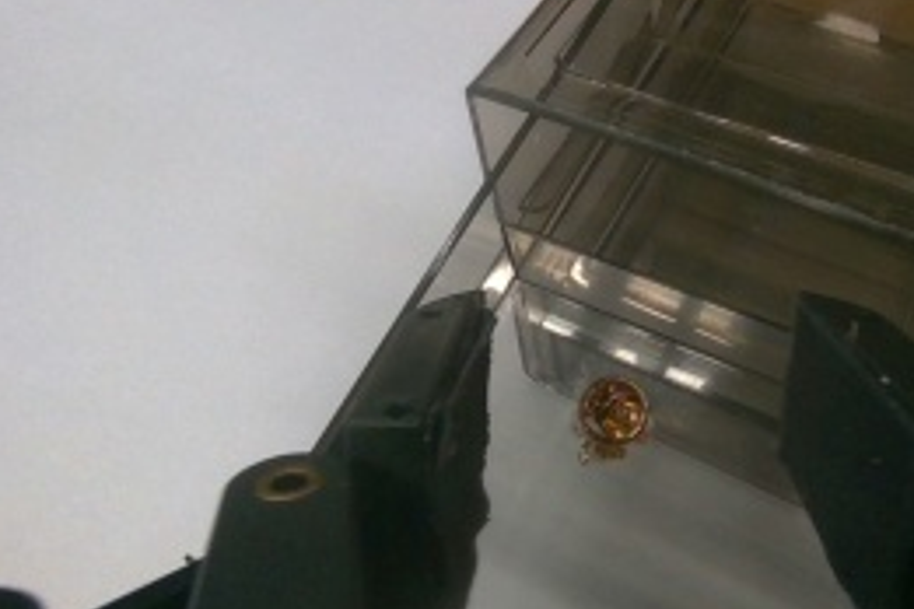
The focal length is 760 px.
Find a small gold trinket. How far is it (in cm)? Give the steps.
Location: (611, 404)
Edges: (612, 379), (612, 456)
Size in the image = 456 - 379 = 77 px
Real size ≈ 1.2 cm
Distance = focal length * real size / size in the image = 760 * 1.2 / 77 = 11.8 cm
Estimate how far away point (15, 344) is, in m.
0.225
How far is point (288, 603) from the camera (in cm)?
5.6
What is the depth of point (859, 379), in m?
0.081
